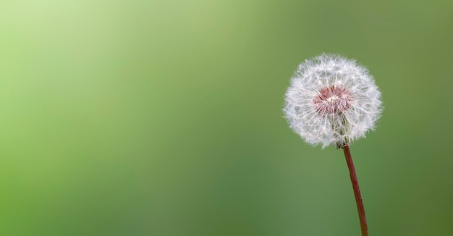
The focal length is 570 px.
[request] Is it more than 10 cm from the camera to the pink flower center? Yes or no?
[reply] Yes
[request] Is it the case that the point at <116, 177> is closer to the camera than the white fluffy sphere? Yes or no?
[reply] No
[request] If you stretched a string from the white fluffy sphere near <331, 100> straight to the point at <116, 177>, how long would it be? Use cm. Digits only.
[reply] 14.2
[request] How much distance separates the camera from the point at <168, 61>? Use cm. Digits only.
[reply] 32.0
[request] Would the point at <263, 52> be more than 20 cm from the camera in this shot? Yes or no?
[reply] Yes
